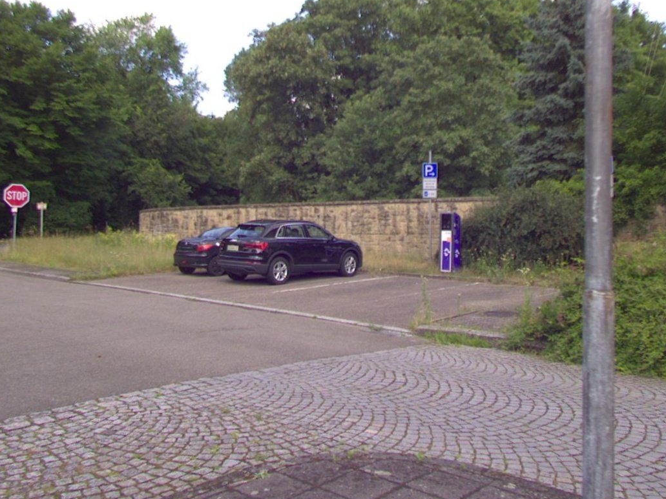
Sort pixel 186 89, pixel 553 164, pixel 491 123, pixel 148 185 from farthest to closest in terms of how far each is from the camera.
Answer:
1. pixel 186 89
2. pixel 148 185
3. pixel 491 123
4. pixel 553 164

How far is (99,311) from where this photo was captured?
1124cm

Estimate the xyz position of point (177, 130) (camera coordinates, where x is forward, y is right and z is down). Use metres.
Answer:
(63.09, -15.32, -11.47)

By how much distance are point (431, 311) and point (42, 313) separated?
665 centimetres

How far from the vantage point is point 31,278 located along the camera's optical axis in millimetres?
18921

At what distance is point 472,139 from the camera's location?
33.0m

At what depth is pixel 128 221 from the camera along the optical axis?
64263mm

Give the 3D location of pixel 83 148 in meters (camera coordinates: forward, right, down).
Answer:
(54.64, -21.34, -8.37)

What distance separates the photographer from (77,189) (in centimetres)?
4962

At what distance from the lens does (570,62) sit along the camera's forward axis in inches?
793

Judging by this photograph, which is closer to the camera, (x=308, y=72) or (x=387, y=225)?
(x=387, y=225)

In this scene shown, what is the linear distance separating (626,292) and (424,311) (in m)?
4.54

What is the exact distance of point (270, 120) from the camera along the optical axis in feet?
152

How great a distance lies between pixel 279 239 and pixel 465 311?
587cm

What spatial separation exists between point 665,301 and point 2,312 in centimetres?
989

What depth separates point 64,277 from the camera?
59.3 ft

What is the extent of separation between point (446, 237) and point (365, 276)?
2.62 metres

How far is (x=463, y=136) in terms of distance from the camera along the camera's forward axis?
105 feet

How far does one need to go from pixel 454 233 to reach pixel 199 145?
59084 millimetres

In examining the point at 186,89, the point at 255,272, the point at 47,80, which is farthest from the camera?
the point at 186,89

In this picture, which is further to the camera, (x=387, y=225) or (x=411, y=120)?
(x=411, y=120)

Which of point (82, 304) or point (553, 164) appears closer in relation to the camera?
point (82, 304)

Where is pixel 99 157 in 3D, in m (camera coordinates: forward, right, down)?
(50.30, -18.29, -7.05)
